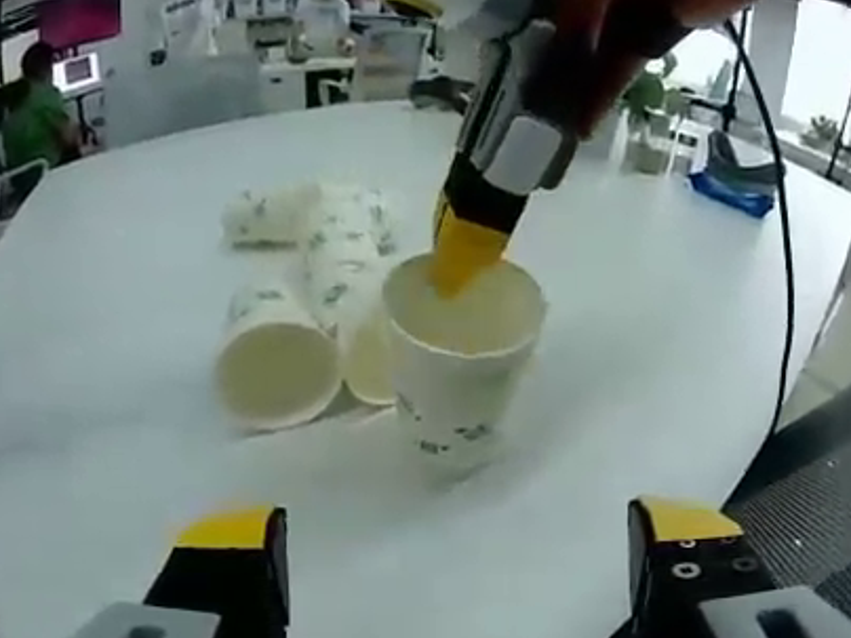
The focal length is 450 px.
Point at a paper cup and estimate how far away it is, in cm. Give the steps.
Position in the image: (453, 388)
Edge pixels: (391, 360), (523, 371)
Apparent size = sqrt((523 - 391)^2 + (371 - 360)^2) = 132 px
True size: about 5.8 cm
Distance from the camera = focal length * true size / apparent size = 450 * 5.8 / 132 = 19.8 cm
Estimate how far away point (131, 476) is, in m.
0.198
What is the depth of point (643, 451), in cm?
25.2
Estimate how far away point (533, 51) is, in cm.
14.1
